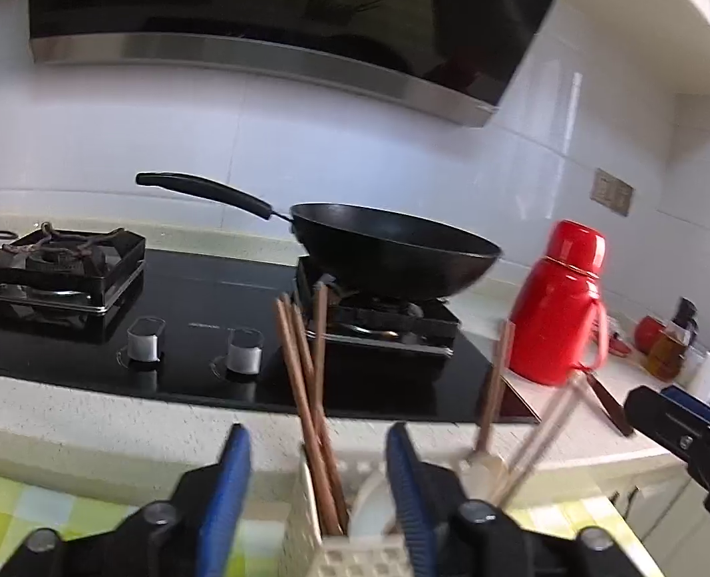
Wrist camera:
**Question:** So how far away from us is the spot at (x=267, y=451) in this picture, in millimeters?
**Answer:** That's 308 millimeters.

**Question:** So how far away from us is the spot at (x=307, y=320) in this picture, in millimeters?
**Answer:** That's 514 millimeters.

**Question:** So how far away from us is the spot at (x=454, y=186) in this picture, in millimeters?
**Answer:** That's 887 millimeters.

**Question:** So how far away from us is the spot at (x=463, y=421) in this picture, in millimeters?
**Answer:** That's 414 millimeters.

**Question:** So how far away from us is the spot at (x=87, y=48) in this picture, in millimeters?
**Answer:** That's 537 millimeters.

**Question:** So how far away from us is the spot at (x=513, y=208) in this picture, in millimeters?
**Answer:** That's 935 millimeters.

